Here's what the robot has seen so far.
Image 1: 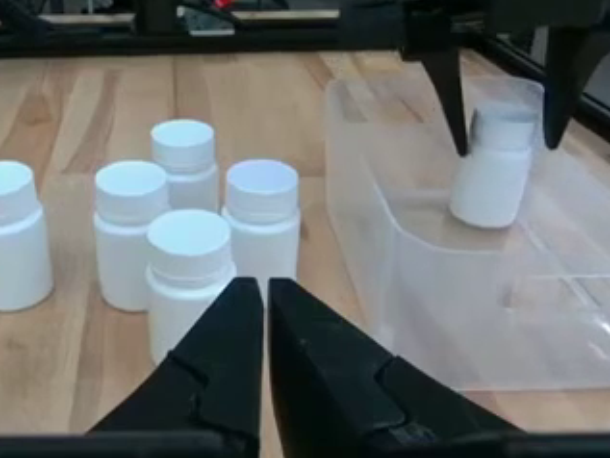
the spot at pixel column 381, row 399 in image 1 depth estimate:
6.7 centimeters
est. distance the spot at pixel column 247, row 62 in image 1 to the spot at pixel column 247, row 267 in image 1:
44.2 centimeters
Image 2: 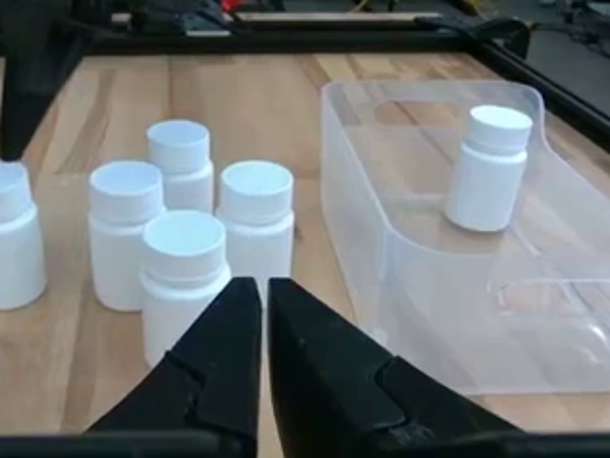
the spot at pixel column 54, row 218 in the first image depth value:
39.2 centimeters
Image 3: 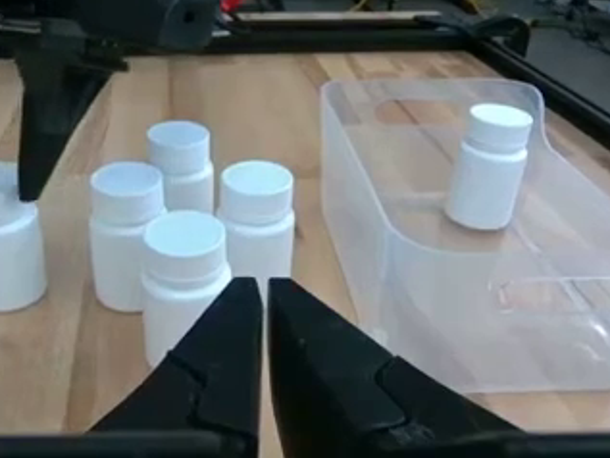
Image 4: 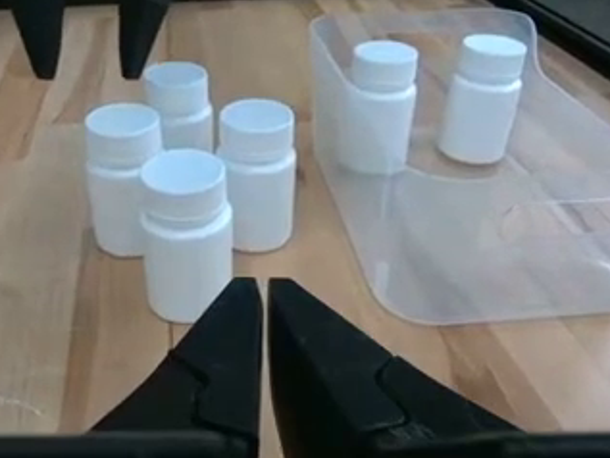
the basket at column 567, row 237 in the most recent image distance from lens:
26.5 centimeters
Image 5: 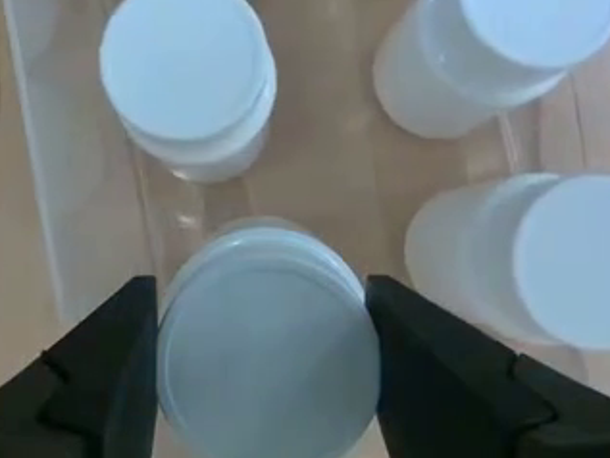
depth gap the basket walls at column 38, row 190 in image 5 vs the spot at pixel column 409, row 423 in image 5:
10.4 centimeters
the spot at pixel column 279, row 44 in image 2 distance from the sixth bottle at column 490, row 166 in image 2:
41.7 centimeters
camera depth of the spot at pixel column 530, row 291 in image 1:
26.2 centimeters
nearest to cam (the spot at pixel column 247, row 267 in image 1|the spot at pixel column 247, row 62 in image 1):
the spot at pixel column 247, row 267 in image 1
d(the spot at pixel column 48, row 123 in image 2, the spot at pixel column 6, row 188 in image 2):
25.8 centimeters
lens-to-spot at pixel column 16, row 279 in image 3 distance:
30.4 centimeters
